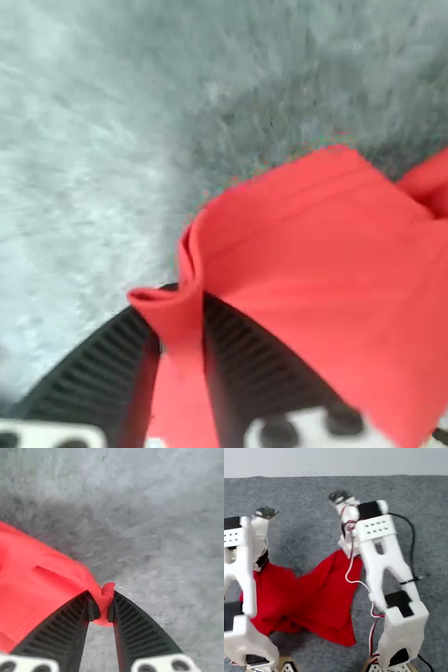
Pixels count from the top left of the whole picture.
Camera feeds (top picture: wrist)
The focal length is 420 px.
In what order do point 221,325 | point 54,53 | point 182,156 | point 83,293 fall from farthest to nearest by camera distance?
point 83,293 → point 182,156 → point 54,53 → point 221,325

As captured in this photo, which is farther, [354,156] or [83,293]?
[83,293]

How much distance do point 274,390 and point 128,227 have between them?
0.360ft

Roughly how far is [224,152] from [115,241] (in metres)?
0.061

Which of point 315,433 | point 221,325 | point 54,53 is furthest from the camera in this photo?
point 54,53

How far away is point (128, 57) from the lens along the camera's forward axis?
5.89 inches

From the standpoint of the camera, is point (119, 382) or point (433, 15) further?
point (433, 15)

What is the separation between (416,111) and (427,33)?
0.028 meters

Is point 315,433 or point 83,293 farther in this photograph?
point 83,293

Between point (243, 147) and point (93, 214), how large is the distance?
0.225 feet

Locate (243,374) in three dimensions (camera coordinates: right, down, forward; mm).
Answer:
(4, 34, 95)

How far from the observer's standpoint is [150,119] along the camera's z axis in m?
0.160

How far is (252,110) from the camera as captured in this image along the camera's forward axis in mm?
161

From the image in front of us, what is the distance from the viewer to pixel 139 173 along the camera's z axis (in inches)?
6.67

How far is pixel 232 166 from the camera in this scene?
0.171 meters

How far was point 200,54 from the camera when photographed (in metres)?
0.151

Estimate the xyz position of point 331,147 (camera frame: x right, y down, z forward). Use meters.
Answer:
(0.042, -0.030, 0.168)

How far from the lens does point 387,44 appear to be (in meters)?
0.155

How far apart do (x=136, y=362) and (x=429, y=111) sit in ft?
0.471

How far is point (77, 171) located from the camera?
0.546ft

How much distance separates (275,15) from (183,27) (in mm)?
32

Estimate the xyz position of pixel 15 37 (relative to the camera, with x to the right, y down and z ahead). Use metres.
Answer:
(-0.072, -0.064, 0.143)

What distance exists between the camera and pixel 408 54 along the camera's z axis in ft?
0.515
